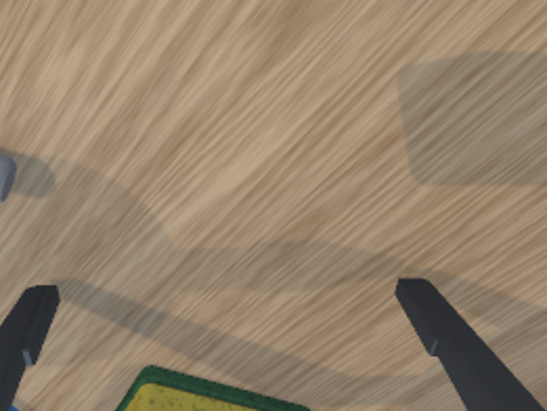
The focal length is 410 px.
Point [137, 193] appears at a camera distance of 10.8 centimeters.
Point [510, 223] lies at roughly 13.8 centimeters from the camera.
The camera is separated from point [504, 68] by 10.9 centimeters.
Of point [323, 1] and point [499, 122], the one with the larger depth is point [499, 122].
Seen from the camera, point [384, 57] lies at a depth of 10.1 centimeters.
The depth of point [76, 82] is 8.9 centimeters.
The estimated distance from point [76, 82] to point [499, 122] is 10.7 centimeters.
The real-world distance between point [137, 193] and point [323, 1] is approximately 6.5 centimeters.
